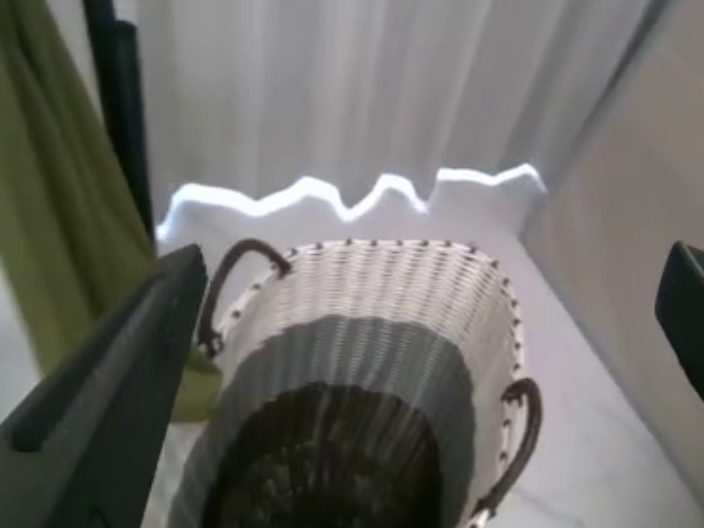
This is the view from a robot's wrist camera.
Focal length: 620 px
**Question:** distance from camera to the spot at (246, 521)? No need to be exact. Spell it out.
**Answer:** Ninety centimetres

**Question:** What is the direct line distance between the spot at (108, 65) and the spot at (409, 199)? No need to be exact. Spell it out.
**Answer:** One hundred thirteen centimetres

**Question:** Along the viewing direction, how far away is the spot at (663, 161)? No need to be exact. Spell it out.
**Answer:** One hundred thirteen centimetres

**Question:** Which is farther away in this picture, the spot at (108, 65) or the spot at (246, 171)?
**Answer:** The spot at (246, 171)

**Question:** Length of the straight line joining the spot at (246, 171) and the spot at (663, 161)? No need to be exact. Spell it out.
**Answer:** Eighty-five centimetres

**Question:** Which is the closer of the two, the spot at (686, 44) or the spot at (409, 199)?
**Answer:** The spot at (686, 44)

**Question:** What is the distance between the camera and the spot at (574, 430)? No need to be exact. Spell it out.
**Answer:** One hundred fourteen centimetres

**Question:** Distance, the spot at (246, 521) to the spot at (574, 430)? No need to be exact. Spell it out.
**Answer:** Sixty-three centimetres

